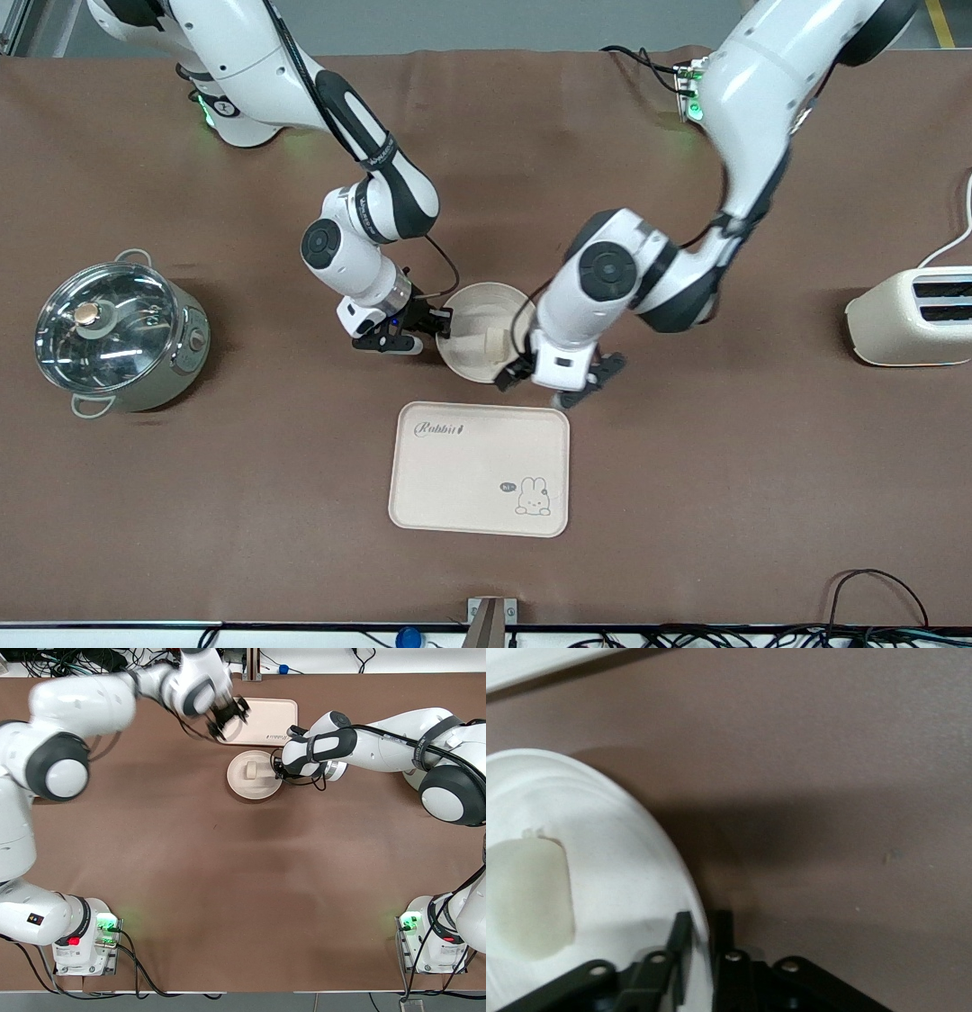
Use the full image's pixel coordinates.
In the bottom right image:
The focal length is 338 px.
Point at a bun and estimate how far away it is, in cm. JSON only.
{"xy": [520, 899], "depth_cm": 16.3}
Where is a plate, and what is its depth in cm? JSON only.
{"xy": [612, 851], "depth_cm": 17.7}
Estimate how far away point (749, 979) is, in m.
0.102
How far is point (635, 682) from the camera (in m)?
0.163
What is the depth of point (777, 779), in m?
0.142
